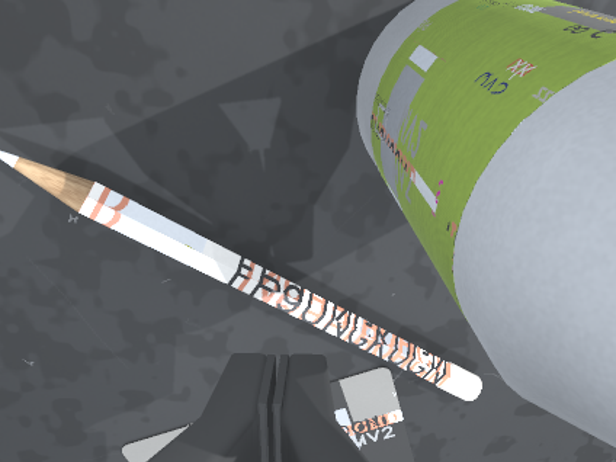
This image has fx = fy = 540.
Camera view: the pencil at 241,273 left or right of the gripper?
Easy: left.
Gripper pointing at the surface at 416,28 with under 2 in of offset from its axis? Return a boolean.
False
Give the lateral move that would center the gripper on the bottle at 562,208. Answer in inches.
Maybe 1.3 in right.
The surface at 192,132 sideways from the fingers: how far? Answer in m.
Maybe 0.019 m left.
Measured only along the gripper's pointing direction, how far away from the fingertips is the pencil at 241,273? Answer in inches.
1.0 in forward.
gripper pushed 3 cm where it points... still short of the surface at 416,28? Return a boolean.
False
